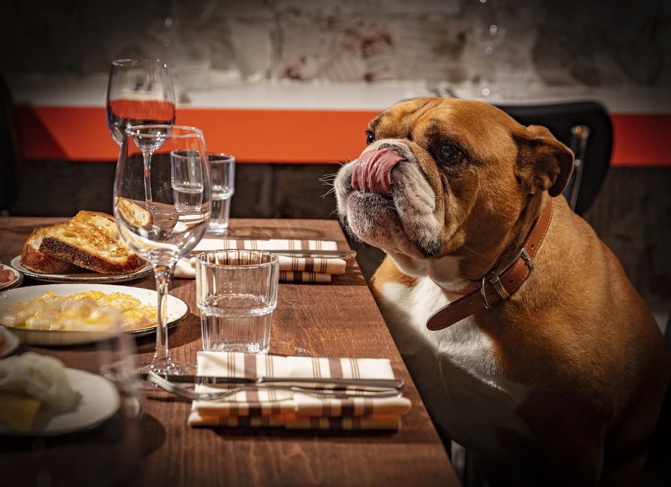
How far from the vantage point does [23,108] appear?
292 centimetres

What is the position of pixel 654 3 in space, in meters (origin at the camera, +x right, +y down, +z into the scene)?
(1.61, -1.21, 3.33)

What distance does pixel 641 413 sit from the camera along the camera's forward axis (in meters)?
1.39

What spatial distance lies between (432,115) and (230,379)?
0.72m

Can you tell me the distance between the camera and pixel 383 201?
1.20 meters

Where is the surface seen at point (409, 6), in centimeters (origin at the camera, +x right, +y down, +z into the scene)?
(35, -113, 314)

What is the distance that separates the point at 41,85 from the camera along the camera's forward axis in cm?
299

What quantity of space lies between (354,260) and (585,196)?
112 centimetres

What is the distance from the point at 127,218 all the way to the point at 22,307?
23cm

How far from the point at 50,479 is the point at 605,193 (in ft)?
11.0

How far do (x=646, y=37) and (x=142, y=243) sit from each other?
3.30 metres

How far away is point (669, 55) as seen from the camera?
337cm

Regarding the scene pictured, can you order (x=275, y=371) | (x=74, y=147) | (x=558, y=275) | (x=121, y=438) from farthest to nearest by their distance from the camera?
(x=74, y=147)
(x=558, y=275)
(x=275, y=371)
(x=121, y=438)

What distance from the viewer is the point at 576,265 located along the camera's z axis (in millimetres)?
1295

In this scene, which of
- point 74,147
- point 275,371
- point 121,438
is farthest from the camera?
point 74,147

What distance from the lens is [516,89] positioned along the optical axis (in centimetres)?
329

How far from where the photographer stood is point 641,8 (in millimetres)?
3336

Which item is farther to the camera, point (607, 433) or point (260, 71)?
point (260, 71)

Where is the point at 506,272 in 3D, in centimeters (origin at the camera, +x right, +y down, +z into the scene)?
(32, 5, 123)

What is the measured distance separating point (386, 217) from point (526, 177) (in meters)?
0.29

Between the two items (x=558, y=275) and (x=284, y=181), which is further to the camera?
(x=284, y=181)

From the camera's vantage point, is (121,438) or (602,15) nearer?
(121,438)

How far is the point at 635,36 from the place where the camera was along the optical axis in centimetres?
334
